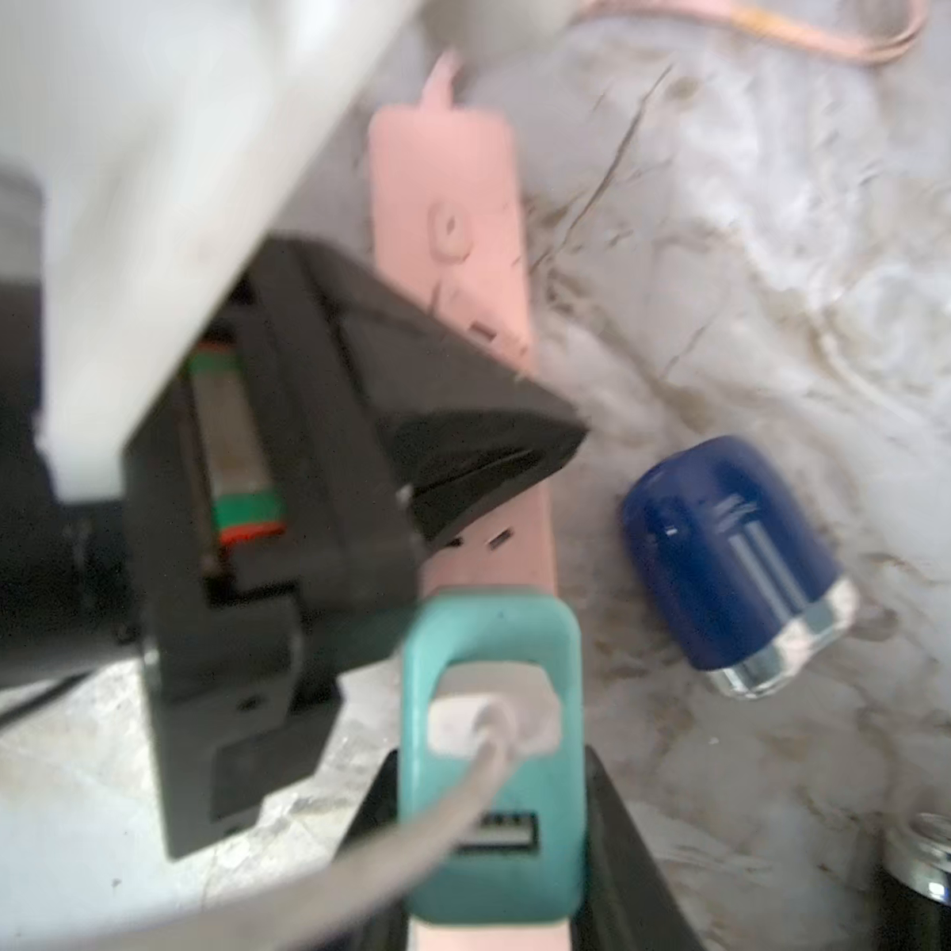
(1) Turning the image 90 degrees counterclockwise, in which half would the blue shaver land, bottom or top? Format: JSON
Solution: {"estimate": "top"}
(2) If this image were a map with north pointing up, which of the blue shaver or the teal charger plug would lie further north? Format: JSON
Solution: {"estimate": "the blue shaver"}
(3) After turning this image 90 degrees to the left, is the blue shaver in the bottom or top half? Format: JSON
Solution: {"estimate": "top"}
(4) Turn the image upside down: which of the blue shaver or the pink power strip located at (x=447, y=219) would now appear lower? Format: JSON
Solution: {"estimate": "the pink power strip"}
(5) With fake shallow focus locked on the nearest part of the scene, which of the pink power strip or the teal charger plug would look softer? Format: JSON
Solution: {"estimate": "the pink power strip"}
